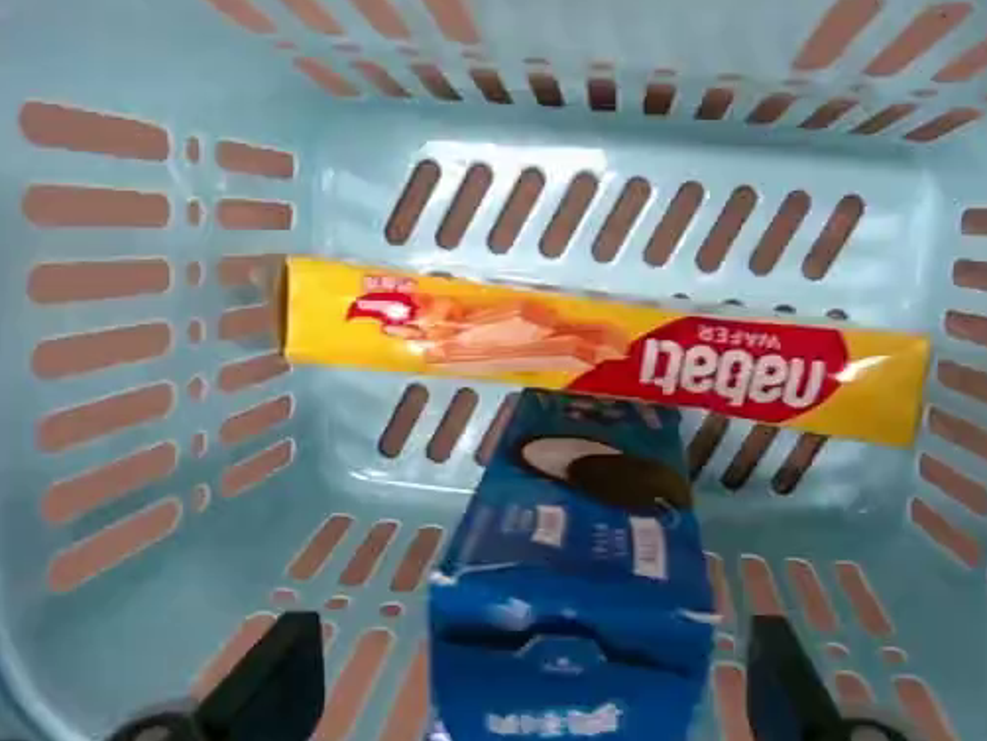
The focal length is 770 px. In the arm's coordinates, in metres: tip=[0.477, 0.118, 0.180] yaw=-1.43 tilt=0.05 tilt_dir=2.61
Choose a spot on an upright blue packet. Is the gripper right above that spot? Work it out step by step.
Upright blue packet: at (567, 637)
Where the gripper would land: (541, 619)
Gap right in the picture ≈ 0.005 m
Gap up in the picture ≈ -0.005 m
Picture right, in the arm's axes = (cos(yaw), sin(yaw)) = (cos(-1.43), sin(-1.43)) = (0.140, -0.990)
Picture up, in the arm's axes = (-sin(yaw), cos(yaw)) = (0.990, 0.140)
Move = gap right · picture right + gap up · picture up = 0.005 · (0.140, -0.990) + (-0.005) · (0.990, 0.140) = (-0.004, -0.006) m
Goal = tip + move = (0.477, 0.118) + (-0.004, -0.006) = (0.473, 0.112) m
Length of the move = √((-0.004)² + (-0.006)²) = 0.007 m
Lined up (within 0.02 m)? 0.007 < 0.02, so yes
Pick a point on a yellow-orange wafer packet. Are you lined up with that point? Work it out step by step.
Yellow-orange wafer packet: at (596, 342)
Where the gripper would land: (541, 619)
Gap right in the picture ≈ 0.010 m
Gap up in the picture ≈ 0.050 m
Picture right, in the arm's axes = (cos(yaw), sin(yaw)) = (cos(-1.43), sin(-1.43)) = (0.140, -0.990)
Picture up, in the arm's axes = (-sin(yaw), cos(yaw)) = (0.990, 0.140)
Move = gap right · picture right + gap up · picture up = 0.010 · (0.140, -0.990) + 0.050 · (0.990, 0.140) = (0.051, -0.003) m
Goal = tip + move = (0.477, 0.118) + (0.051, -0.003) = (0.528, 0.115) m
Length of the move = √(0.051² + (-0.003)²) = 0.051 m
Lined up (within 0.02 m)? 0.051 ≥ 0.02, so no
